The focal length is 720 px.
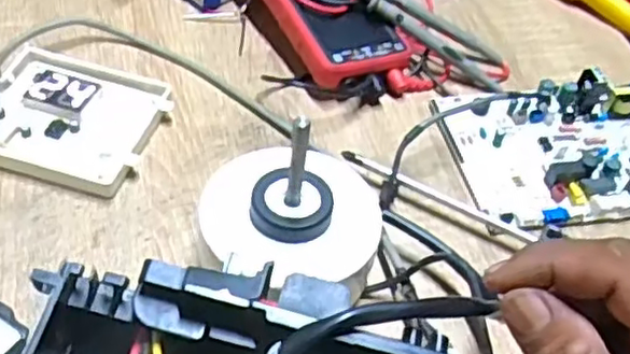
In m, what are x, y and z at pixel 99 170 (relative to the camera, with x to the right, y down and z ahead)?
(-0.126, -0.004, 0.415)

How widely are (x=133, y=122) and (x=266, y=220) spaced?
146 mm

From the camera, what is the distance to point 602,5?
57.8 centimetres

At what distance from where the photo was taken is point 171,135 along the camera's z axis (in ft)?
1.479

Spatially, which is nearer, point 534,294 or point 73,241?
point 534,294

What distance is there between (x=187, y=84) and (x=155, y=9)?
9.1 centimetres

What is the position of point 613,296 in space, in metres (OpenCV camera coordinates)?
(0.101, 0.041, 0.247)

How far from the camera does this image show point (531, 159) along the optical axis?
1.518 ft

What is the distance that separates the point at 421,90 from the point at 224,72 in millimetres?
137

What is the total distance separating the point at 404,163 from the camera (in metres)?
0.458

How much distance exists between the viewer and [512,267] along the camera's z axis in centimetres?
26.0

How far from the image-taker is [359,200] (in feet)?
1.192

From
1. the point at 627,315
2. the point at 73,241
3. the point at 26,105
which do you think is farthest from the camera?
the point at 26,105

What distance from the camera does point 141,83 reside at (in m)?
0.465

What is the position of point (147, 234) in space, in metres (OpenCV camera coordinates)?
(-0.095, 0.032, 0.398)

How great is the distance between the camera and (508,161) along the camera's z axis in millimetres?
461

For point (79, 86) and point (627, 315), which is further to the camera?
point (79, 86)

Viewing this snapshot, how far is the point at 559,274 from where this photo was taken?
0.823 feet

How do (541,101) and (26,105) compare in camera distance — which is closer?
(26,105)

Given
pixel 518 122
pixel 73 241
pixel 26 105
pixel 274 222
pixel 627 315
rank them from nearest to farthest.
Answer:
pixel 627 315 < pixel 274 222 < pixel 73 241 < pixel 26 105 < pixel 518 122

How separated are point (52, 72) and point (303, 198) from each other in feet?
0.690

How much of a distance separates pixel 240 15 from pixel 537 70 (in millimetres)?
222

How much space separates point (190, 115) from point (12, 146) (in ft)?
0.364
